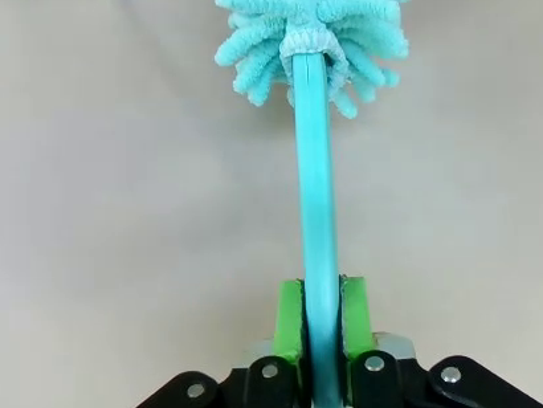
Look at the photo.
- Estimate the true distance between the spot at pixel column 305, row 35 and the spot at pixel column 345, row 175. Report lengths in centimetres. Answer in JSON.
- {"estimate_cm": 15.4}
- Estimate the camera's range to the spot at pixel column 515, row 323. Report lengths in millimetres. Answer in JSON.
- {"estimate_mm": 271}
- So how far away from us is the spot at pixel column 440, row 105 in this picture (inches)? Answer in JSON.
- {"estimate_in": 10.8}
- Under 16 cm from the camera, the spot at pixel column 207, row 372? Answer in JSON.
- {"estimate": false}
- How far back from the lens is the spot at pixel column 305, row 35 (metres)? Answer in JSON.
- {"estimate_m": 0.129}
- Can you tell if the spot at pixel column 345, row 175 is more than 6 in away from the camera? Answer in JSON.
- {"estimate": true}
